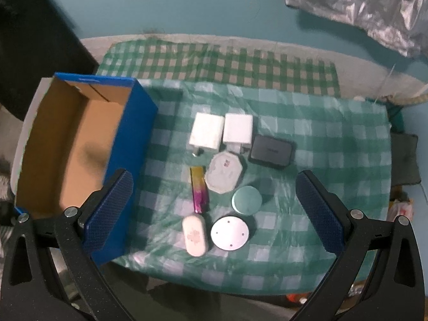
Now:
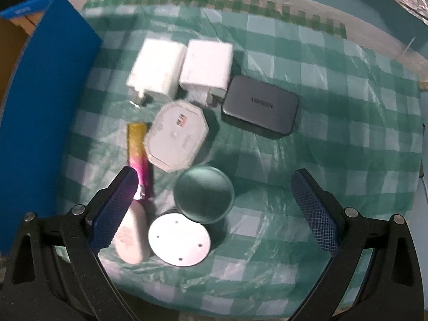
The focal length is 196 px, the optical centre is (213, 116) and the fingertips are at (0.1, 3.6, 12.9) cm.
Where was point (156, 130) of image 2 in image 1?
[211, 170]
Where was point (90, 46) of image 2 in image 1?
[152, 113]
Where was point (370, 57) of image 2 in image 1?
[343, 105]
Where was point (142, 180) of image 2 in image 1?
[202, 201]
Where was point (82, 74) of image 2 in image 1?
[148, 134]
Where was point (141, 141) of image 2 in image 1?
[202, 177]
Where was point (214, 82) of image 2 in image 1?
[244, 140]
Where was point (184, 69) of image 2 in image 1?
[225, 133]
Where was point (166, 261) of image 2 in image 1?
[222, 248]
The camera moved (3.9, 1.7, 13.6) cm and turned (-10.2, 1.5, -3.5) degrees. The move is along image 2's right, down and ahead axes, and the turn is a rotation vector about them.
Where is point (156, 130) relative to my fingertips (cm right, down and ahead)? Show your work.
Same point in image 1: (211, 170)
Lens distortion: small
Without the rotation = (211, 170) rotated by (10.2, -1.5, 3.5) degrees = (204, 134)
Parallax in x = 204 − 156 = 48 px
Pixels from centre = 204 − 213 = -9 px
Depth = (focal length × move right − pixels from centre × move ahead) ÷ parallax = (196 × 3.9 − (-9) × 13.6) ÷ 48 = (764.4 − (-122.4)) ÷ 48 = 886.8 ÷ 48 = 18.5 cm
Right of the camera ≈ -5.6 cm
Down from the camera ≈ 1.4 cm
From the fingertips = (right, down, depth) − fingertips = (-5.6, 1.4, 18.5) − (0.1, 3.6, 12.9) = (-5.7, -2.2, 5.6) cm
Between the fingers? no
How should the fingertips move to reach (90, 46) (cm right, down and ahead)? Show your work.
Same point in image 1: (152, 113)
Lens distortion: too large to triangulate
Depth ≈ 20.9 cm
Right of the camera ≈ -16.1 cm
Down from the camera ≈ -9.1 cm
From the fingertips = (right, down, depth) − fingertips = (-16.1, -9.1, 20.9) − (0.1, 3.6, 12.9) = (-16.2, -12.7, 8.0) cm
Between the fingers? no
